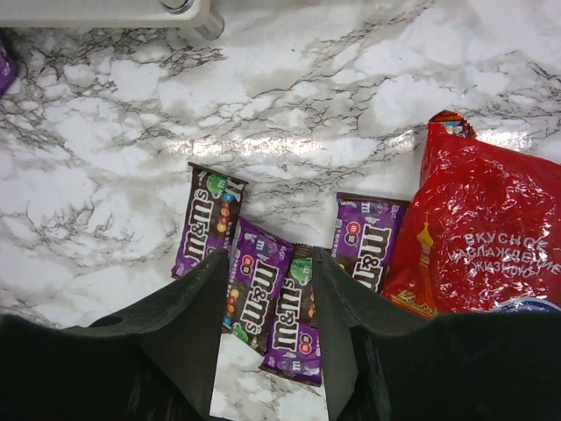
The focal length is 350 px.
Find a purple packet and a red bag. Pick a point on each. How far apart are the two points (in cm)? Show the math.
Purple packet: pixel (369, 221), depth ≈ 29.6 cm
Red bag: pixel (478, 246), depth ≈ 24.1 cm
Gap across the image ≈ 6.5 cm
Depth gap = 29.6 - 24.1 = 5.5 cm
Straight-line distance = √(gap across the image² + depth gap²) = √(6.5² + 5.5²) = 8.5 cm
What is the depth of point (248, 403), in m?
0.365
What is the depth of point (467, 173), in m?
0.242
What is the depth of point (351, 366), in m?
0.070
